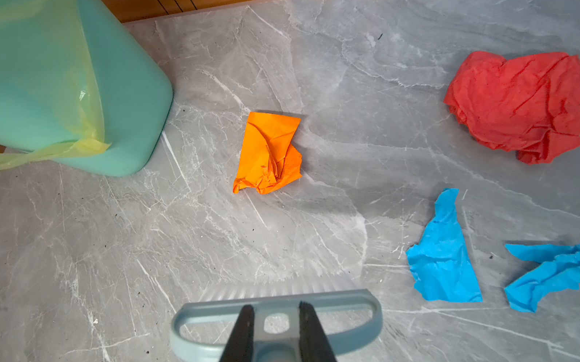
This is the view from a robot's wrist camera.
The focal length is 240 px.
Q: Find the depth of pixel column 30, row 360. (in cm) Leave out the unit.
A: 32.9
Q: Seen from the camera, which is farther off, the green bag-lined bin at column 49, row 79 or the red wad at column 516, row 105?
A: red wad
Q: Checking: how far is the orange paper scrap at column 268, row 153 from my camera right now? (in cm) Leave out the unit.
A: 30.2
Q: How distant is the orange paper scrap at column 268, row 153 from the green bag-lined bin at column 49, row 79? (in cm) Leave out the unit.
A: 22.9
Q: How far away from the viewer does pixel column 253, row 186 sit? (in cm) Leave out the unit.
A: 30.6
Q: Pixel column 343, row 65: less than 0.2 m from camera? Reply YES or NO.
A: NO.
